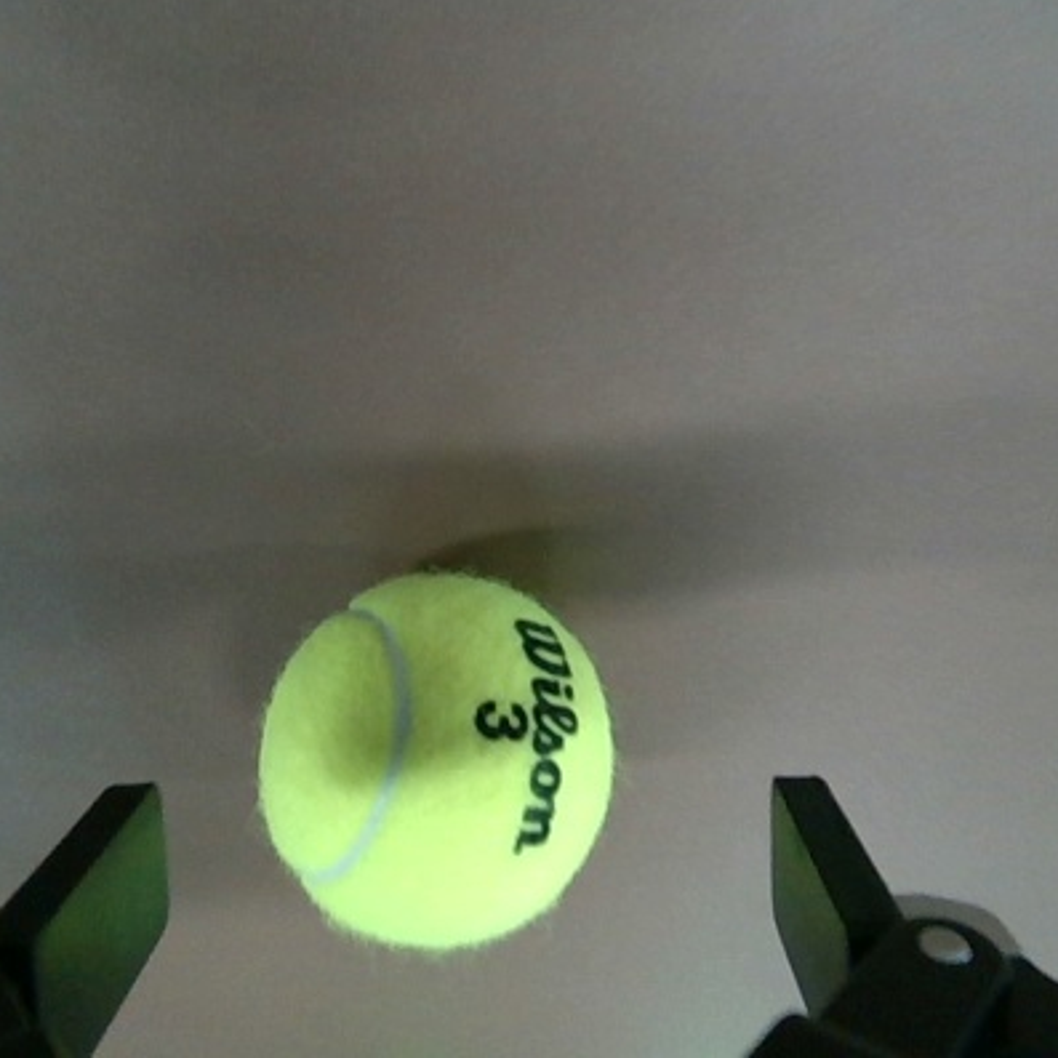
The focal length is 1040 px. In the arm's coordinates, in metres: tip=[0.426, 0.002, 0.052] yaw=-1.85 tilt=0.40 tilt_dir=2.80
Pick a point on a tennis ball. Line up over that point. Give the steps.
Tennis ball: at (438, 736)
Where the gripper would land: (471, 769)
Gap right in the picture ≈ -0.006 m
Gap up in the picture ≈ 0.003 m
Picture right, in the arm's axes = (cos(yaw), sin(yaw)) = (cos(-1.85), sin(-1.85)) = (-0.276, -0.961)
Picture up, in the arm's axes = (-sin(yaw), cos(yaw)) = (0.961, -0.276)
Move = gap right × picture right + gap up × picture up = -0.006 × (-0.276, -0.961) + 0.003 × (0.961, -0.276) = (0.005, 0.005) m
New position = tip + move = (0.426, 0.002) + (0.005, 0.005) = (0.431, 0.007) m
Length of the move = √(0.005² + 0.005²) = 0.007 m
Lined up already (within 0.02 m)? 0.007 < 0.02, so yes
